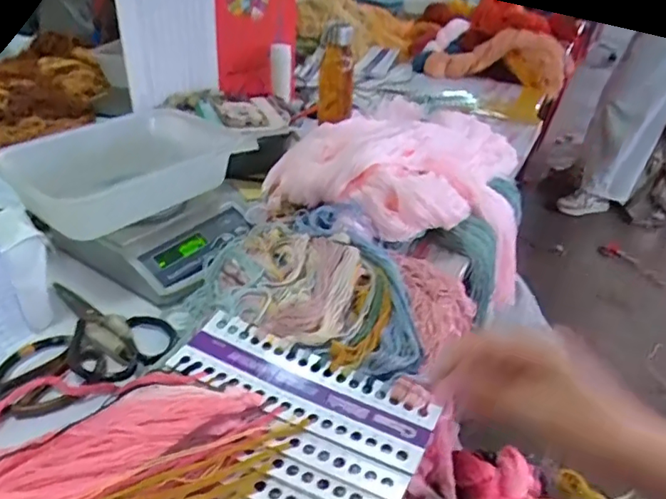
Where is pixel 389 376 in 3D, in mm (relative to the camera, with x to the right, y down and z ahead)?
(53, 119, 516)

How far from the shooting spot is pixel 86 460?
1.385 ft

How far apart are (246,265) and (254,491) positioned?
290 mm

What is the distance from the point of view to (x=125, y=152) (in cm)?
77.3

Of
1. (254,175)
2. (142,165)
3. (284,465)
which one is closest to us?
(284,465)

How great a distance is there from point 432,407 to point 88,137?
0.579 m

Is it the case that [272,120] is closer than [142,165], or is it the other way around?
[142,165]

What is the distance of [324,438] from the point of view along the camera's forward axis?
45.5cm

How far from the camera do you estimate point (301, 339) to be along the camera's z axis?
1.800 feet

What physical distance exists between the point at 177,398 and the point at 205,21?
0.805m

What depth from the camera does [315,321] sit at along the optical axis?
1.823ft

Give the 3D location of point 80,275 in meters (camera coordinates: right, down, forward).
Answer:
(-0.336, 0.035, 0.734)

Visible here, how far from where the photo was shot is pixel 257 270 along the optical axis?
2.122 feet

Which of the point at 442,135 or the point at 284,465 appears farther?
the point at 442,135

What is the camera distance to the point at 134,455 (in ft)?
1.383

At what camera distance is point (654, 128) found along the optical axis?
2.211 metres

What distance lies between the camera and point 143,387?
1.563ft

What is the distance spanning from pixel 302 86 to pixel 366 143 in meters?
0.682

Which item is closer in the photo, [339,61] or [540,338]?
[339,61]

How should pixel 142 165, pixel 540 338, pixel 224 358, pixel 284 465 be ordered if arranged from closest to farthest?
pixel 284 465 < pixel 224 358 < pixel 142 165 < pixel 540 338

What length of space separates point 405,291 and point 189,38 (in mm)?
673

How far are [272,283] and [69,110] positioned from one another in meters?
0.711

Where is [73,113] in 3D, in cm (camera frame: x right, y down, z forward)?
(-51.1, -26.7, 108.8)
